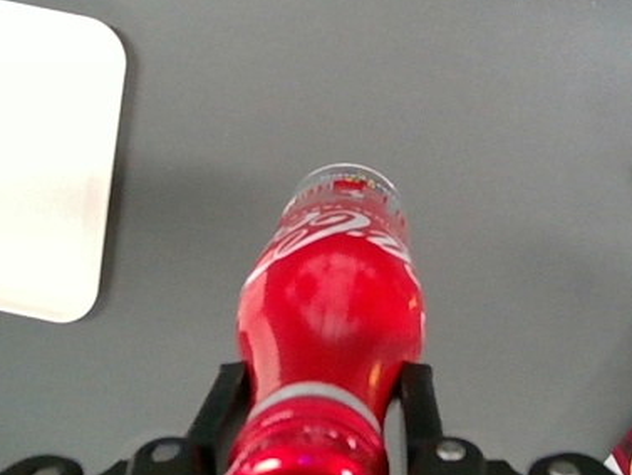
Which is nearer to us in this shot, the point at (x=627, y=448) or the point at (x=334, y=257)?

point at (x=334, y=257)

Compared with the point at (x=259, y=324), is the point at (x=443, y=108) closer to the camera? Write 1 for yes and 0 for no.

0

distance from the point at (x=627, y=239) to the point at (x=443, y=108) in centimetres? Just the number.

19.6

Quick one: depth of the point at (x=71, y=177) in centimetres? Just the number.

56.6

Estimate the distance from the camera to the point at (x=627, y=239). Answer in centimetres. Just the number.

54.1

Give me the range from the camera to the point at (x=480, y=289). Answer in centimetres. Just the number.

56.5

